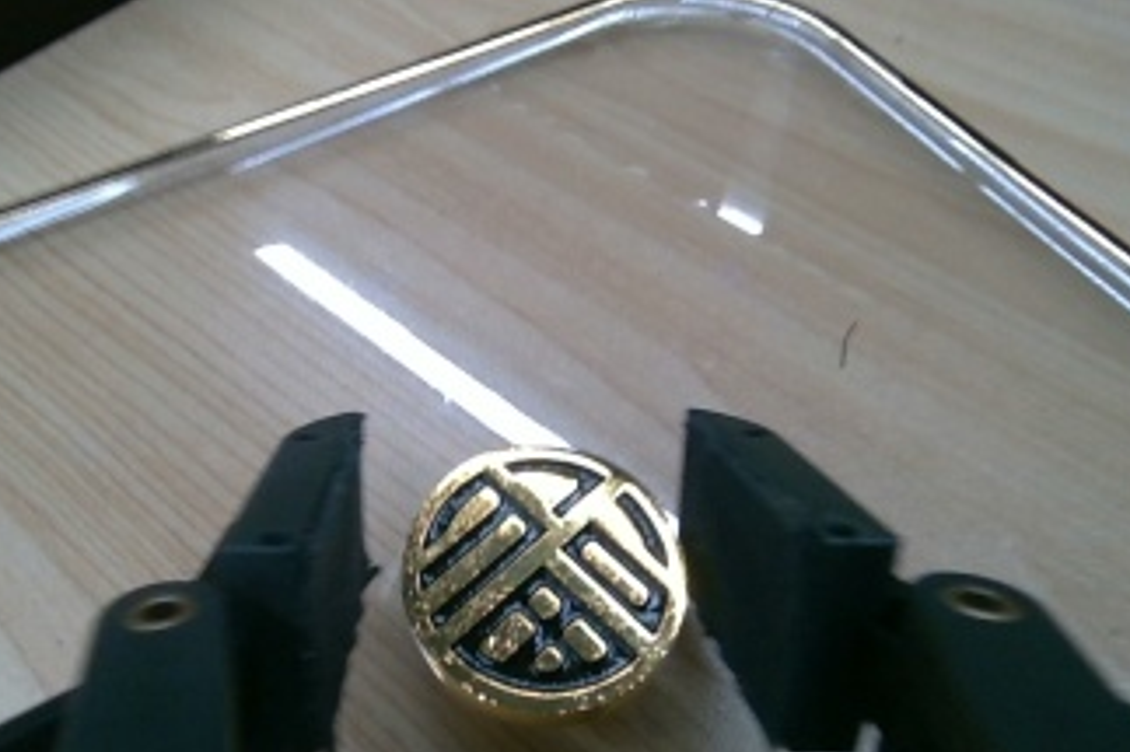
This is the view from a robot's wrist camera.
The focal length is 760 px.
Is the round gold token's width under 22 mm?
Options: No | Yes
No
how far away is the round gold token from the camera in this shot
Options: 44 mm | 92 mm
92 mm
